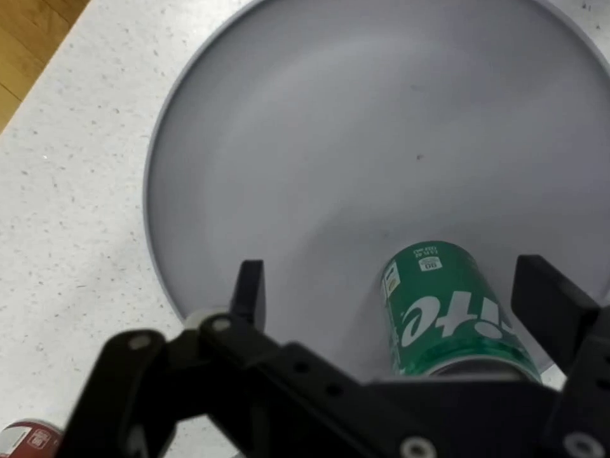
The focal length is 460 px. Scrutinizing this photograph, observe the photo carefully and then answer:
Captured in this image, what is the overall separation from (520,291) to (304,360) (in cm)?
9.8

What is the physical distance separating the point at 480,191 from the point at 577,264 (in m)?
0.071

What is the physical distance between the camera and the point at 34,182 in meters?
0.276

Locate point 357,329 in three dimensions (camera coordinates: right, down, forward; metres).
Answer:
(0.033, 0.063, 0.292)

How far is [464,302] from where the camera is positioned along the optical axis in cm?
20.0

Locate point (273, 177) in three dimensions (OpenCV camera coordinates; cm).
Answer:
(-1.8, -2.9, 26.0)

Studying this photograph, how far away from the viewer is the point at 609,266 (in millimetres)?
260

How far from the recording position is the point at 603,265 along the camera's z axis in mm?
260

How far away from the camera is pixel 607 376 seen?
0.084 metres

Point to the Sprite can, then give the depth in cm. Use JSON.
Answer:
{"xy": [450, 312], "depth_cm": 19.5}

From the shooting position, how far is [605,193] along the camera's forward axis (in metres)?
0.247

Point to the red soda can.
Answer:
(28, 442)

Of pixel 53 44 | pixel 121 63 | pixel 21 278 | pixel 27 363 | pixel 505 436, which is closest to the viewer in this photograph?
pixel 505 436

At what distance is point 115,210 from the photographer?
279mm

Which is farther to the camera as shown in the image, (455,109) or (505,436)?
(455,109)

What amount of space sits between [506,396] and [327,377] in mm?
35

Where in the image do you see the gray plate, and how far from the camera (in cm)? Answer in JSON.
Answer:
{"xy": [336, 128], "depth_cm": 24.8}

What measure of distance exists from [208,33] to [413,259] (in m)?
0.160

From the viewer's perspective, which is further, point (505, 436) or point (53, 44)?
point (53, 44)

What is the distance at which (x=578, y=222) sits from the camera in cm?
25.5
